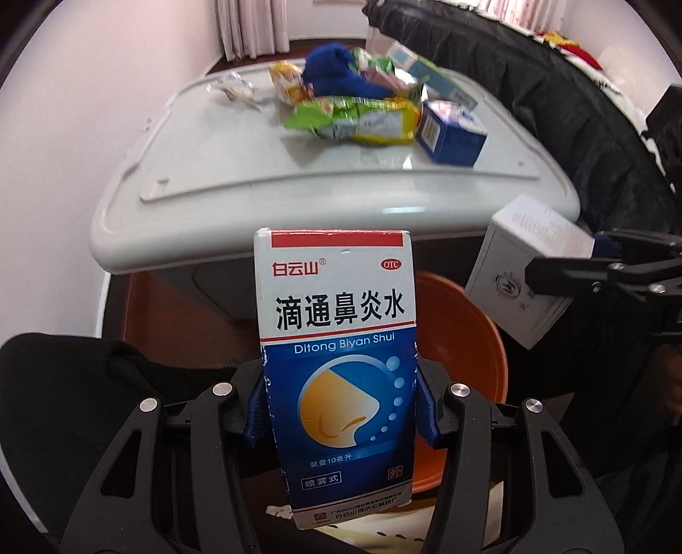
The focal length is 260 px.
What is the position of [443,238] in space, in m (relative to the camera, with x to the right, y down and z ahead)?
(0.092, -0.036, 0.227)

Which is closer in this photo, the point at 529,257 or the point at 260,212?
the point at 529,257

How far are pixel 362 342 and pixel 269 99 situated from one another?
385 millimetres

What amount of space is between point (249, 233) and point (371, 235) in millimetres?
146

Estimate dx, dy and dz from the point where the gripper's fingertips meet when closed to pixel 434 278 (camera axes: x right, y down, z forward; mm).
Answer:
(101, -33, 150)

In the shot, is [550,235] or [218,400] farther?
[550,235]

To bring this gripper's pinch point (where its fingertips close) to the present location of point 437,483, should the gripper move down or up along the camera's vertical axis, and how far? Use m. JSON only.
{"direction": "down", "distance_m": 0.163}

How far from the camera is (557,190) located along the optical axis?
0.856 feet

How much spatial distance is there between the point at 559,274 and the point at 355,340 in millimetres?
94

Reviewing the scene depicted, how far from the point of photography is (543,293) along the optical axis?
0.10m

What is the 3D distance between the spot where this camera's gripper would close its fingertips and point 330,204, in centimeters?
12.3

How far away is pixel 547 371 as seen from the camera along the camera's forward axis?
0.29 m

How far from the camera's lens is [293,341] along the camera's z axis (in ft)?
0.23

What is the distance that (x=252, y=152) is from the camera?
9.72 inches

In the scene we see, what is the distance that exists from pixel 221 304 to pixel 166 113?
35.0cm

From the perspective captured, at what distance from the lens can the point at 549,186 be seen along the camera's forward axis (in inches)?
10.34

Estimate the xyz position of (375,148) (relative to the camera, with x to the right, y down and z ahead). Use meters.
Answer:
(0.035, -0.139, 0.257)

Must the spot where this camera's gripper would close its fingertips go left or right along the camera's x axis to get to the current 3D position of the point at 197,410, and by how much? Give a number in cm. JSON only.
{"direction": "left", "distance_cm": 4.4}

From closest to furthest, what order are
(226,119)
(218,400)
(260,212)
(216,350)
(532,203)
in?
(218,400)
(532,203)
(260,212)
(226,119)
(216,350)

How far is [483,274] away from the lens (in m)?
0.13

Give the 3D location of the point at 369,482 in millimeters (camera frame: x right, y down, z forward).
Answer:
(10, 74, 73)

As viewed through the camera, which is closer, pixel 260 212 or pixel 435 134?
pixel 260 212

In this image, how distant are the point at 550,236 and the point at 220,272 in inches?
12.28

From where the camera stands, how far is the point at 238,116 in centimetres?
28.9

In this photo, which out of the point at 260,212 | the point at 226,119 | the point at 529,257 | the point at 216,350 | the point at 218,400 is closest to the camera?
the point at 218,400

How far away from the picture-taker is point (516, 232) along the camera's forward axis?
0.11m

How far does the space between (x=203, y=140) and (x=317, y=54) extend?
172mm
